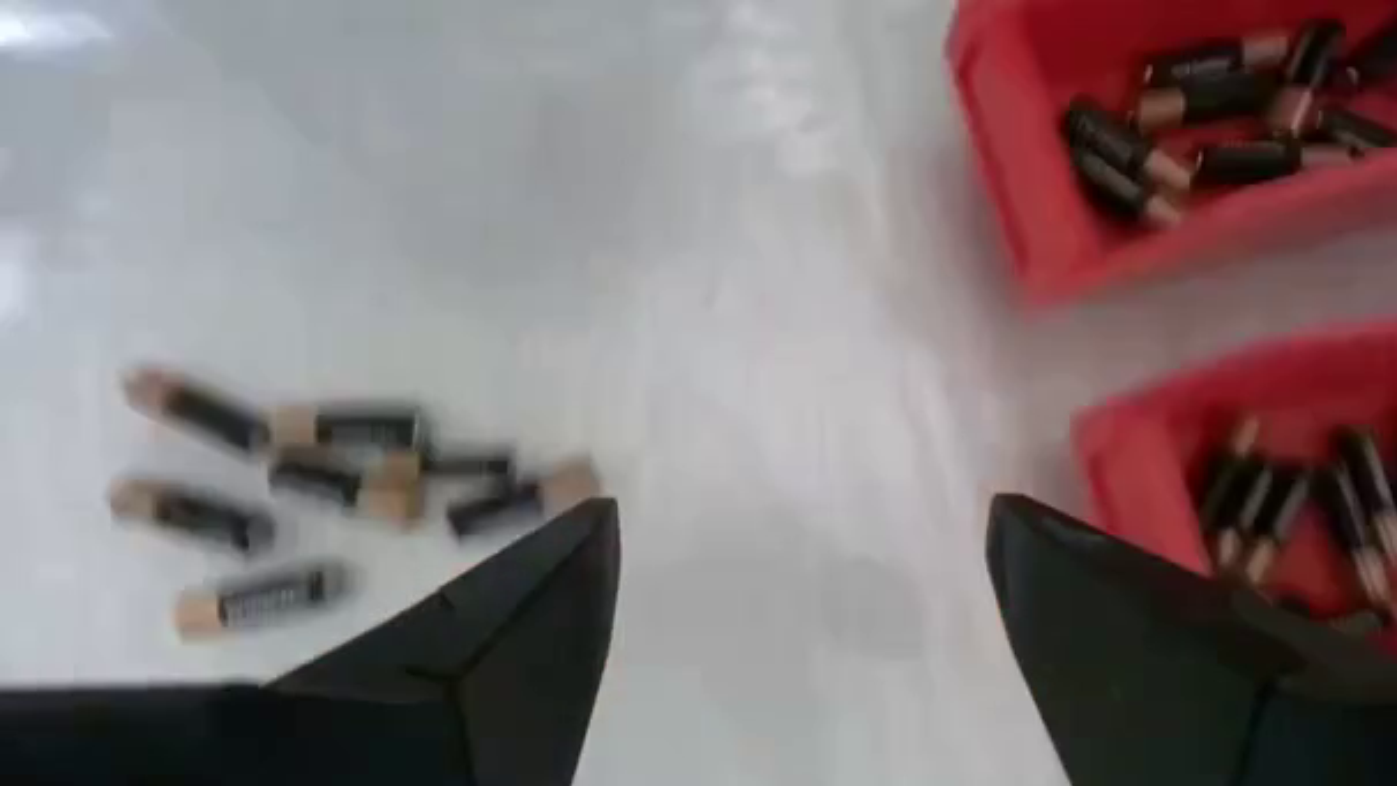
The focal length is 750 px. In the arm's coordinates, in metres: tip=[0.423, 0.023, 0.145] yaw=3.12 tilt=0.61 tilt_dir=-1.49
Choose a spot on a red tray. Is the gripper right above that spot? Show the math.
Red tray: at (1006, 58)
Spot straight below the gripper: (797, 570)
Error right in the image ≈ 0.065 m
Error up in the image ≈ 0.147 m
Image right, in the arm's axes = (cos(yaw), sin(yaw)) = (cos(3.12), sin(3.12)) = (-1.000, 0.022)
Image up, in the arm's axes = (-sin(yaw), cos(yaw)) = (-0.022, -1.000)
Move = error right · image right + error up · image up = 0.065 · (-1.000, 0.022) + 0.147 · (-0.022, -1.000) = (-0.068, -0.146) m
Target = tip + move = (0.423, 0.023) + (-0.068, -0.146) = (0.355, -0.123) m
Length of the move = √((-0.068)² + (-0.146)²) = 0.161 m
Lined up (within 0.02 m)? 0.161 ≥ 0.02, so no
